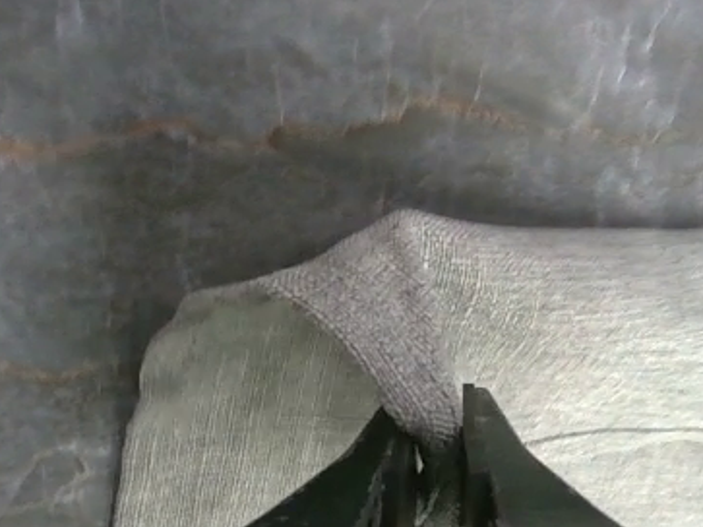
From the camera's viewpoint, is the surface at <622, 157> closer in than the surface at <88, 103>?
A) Yes
B) No
B) No
From the camera's viewpoint, is the surface at <463, 444> closer in than the surface at <84, 446>?
A) Yes
B) No
A) Yes
From the camera's viewpoint, is the surface at <31, 217> closer in than the surface at <572, 384>?
A) Yes
B) No
A) Yes
Estimate the distance from the camera to the surface at <16, 260>.
A) 9.4 centimetres
B) 6.1 centimetres
C) 22.2 centimetres
D) 14.4 centimetres
D) 14.4 centimetres
